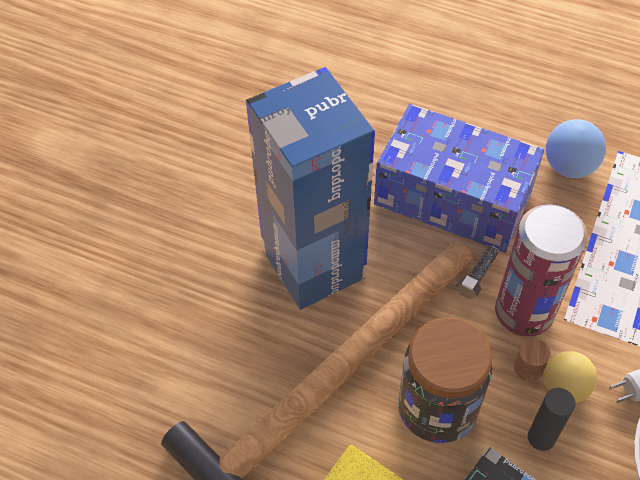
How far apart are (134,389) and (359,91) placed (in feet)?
1.300

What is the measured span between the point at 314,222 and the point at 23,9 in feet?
1.729

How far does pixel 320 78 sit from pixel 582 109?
37.6 cm

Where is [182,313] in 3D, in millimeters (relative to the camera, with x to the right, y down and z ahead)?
(-124, 66, 829)

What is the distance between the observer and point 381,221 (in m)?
0.882

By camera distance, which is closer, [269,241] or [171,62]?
[269,241]

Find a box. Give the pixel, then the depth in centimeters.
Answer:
(312, 184), 68.4 centimeters

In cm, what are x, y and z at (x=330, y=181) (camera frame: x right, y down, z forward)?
(0.8, -4.4, 69.3)

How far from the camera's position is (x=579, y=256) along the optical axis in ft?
2.336

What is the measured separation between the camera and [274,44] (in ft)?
3.327

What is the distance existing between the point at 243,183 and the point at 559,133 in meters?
0.310

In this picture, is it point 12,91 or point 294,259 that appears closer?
point 294,259

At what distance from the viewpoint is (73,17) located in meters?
1.040

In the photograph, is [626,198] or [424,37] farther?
[424,37]

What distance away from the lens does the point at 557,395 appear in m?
0.702

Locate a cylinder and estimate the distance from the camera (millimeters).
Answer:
(531, 359), 768 millimeters

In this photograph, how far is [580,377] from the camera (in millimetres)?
746

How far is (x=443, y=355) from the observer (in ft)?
2.262

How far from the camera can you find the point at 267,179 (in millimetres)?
733
